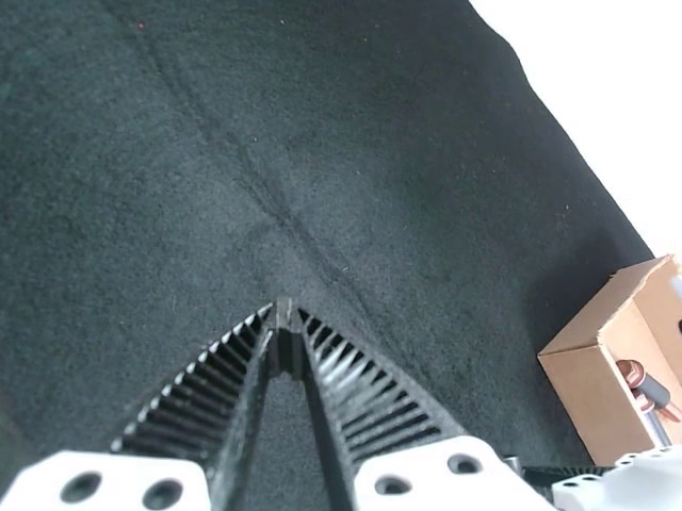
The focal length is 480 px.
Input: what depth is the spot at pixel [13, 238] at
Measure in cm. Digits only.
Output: 22.6
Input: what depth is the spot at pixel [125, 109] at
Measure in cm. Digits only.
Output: 27.8
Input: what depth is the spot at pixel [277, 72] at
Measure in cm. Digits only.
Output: 34.9
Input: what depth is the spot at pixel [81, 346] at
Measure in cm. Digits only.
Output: 22.9
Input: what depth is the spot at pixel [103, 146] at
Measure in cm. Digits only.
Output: 26.5
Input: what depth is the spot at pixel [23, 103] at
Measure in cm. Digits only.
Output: 25.0
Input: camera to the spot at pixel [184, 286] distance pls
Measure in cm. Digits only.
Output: 26.1
